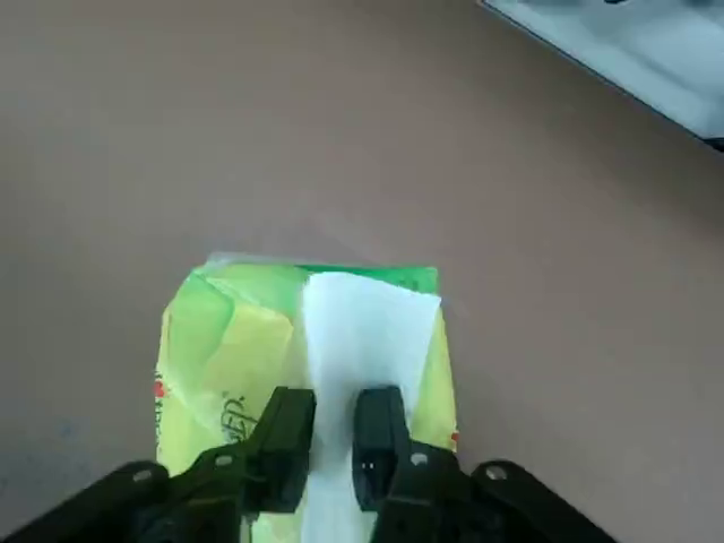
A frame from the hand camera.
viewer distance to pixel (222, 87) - 0.229 meters.
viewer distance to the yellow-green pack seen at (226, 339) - 0.156 meters.
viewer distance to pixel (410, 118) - 0.230 meters.
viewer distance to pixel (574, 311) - 0.220 meters.
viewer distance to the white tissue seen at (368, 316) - 0.158 meters.
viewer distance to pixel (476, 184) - 0.227 meters.
